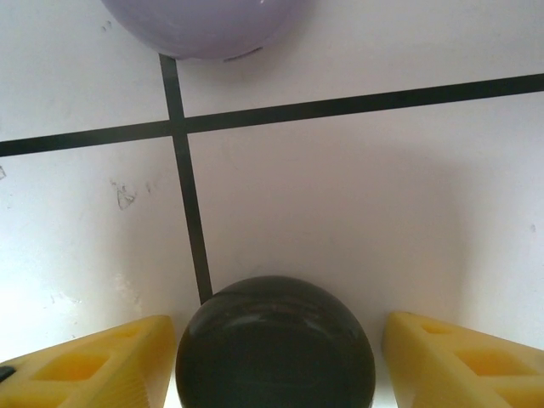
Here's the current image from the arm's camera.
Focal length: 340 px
### Please give distance of the black rounded case near (272, 336) from the spot at pixel (315, 232). Answer in a sentence.
Taking depth into account, the black rounded case near (272, 336) and the spot at pixel (315, 232) are 2.8 centimetres apart.

### Report the depth value at the spot at pixel (31, 348). Answer in a sentence.
The spot at pixel (31, 348) sits 10.2 centimetres from the camera.

### The lilac case near (204, 21) vs the spot at pixel (315, 232): is the first one farther from the camera?
nope

### Checking: how far is the black rounded case near (272, 336) from my camera right now? Answer in a sentence.
From where the picture was taken, the black rounded case near (272, 336) is about 7.7 centimetres away.

